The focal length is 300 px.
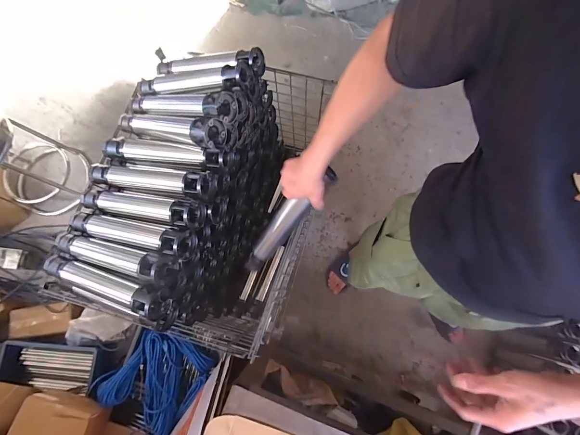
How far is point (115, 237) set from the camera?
2.489ft

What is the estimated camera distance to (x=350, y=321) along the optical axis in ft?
4.782

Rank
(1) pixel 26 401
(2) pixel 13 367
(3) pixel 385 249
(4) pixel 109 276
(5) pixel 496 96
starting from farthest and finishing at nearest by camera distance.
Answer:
(2) pixel 13 367 → (1) pixel 26 401 → (4) pixel 109 276 → (3) pixel 385 249 → (5) pixel 496 96

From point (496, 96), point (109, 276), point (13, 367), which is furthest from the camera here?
point (13, 367)

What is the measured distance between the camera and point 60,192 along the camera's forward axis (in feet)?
5.269

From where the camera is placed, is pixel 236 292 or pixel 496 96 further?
pixel 236 292

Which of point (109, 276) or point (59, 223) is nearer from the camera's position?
point (109, 276)

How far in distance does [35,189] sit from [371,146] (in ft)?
5.751

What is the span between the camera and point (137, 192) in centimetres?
79.2

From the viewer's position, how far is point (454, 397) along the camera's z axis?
1.415ft

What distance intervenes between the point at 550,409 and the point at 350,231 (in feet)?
3.829

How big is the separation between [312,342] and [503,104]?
1.346 m

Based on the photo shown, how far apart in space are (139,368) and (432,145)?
70.73 inches

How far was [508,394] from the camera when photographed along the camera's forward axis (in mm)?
368

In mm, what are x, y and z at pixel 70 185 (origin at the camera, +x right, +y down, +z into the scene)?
(-1201, -172, 1640)

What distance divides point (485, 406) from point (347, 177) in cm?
125.2

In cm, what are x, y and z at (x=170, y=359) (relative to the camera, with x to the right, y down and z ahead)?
(-48.5, 57.7, 121.9)

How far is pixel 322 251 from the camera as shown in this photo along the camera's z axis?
1.473m

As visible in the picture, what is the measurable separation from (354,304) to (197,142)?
110.1 centimetres

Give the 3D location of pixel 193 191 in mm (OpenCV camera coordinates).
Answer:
(-239, -64, 744)

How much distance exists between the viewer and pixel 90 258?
76.0cm

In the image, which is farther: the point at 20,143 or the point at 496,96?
the point at 20,143

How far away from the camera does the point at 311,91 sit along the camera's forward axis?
96.2 centimetres
